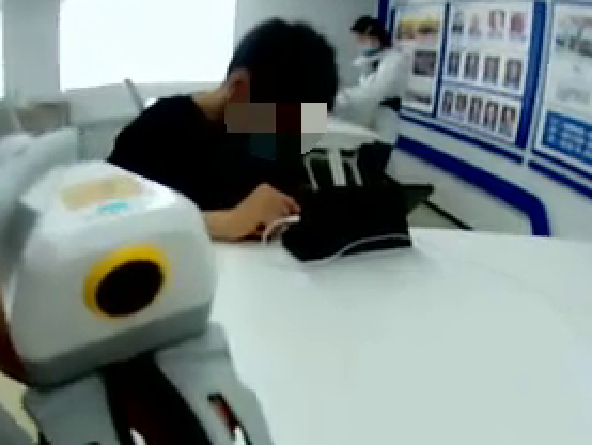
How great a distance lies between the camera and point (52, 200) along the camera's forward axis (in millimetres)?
126

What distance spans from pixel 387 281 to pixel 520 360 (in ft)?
0.719

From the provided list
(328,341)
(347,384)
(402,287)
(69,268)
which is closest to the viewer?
(69,268)

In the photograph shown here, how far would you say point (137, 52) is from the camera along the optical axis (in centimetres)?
408.7

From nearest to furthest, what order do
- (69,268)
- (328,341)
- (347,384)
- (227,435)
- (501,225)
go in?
(69,268), (227,435), (347,384), (328,341), (501,225)

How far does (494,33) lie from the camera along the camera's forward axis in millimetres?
2893

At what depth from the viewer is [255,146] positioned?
2.898ft

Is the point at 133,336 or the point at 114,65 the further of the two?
the point at 114,65

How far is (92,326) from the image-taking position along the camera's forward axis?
13.1 centimetres

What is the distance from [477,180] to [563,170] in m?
0.847

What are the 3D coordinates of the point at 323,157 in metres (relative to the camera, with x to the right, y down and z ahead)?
(0.140, -0.335, 2.272)

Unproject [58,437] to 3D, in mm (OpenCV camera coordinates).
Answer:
(-81, 69, 124)

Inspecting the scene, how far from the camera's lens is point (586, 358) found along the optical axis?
493mm

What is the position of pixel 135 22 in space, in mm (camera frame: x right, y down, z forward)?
(-1479, -2081, 3974)

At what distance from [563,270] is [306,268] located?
21.17 inches

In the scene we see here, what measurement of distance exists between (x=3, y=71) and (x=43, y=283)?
4853 millimetres

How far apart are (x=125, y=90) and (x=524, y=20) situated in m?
3.541

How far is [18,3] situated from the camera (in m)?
3.531

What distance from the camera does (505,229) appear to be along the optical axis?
9.609 ft

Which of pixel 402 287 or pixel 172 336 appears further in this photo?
pixel 402 287

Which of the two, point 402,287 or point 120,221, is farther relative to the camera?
point 402,287

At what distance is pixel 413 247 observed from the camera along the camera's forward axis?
30.26 inches

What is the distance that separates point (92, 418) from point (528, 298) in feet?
2.192
